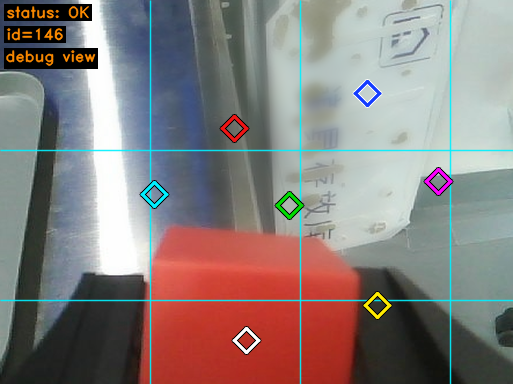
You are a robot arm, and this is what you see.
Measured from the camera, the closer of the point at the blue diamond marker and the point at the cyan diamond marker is the point at the cyan diamond marker.
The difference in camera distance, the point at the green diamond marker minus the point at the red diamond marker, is 73 cm.
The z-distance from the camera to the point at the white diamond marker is 9 cm.
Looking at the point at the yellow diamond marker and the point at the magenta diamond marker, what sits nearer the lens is the point at the yellow diamond marker.
